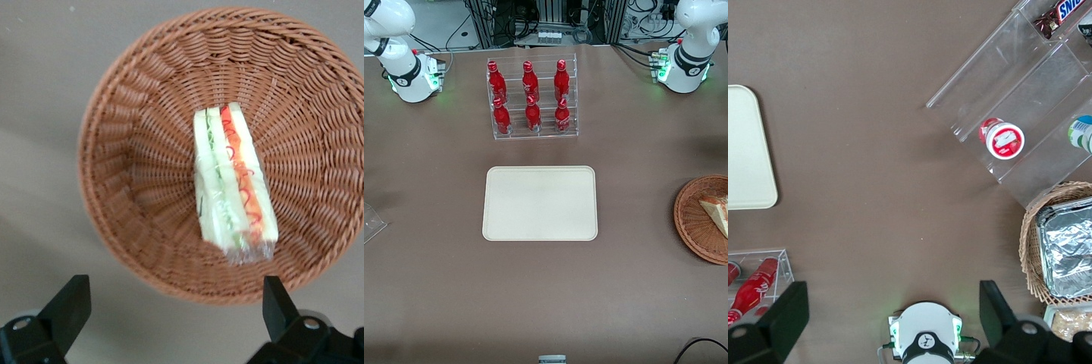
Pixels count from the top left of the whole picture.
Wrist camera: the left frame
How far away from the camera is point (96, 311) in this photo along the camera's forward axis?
0.393 m

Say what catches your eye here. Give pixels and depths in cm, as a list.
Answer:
- basket [131, 114]: 30.6 cm

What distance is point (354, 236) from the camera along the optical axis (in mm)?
284

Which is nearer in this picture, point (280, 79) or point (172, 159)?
point (280, 79)

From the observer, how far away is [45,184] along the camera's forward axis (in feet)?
1.167

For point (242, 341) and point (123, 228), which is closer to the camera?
point (123, 228)

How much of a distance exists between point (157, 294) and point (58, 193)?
0.175 meters

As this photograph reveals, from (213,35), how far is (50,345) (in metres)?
0.263

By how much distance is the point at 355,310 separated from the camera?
0.359 m

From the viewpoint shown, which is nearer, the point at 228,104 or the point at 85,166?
the point at 85,166

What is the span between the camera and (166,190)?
33.4 cm

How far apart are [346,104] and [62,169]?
0.310 metres

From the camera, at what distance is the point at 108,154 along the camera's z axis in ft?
0.996

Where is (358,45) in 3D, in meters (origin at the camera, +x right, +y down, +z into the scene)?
(0.179, -0.139, 0.288)

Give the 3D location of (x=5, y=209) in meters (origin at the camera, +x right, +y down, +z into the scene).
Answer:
(-0.213, 0.034, 0.369)

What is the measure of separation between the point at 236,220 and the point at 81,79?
227 mm

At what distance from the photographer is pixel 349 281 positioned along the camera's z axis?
1.147ft

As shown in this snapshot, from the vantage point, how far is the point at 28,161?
35.1 cm
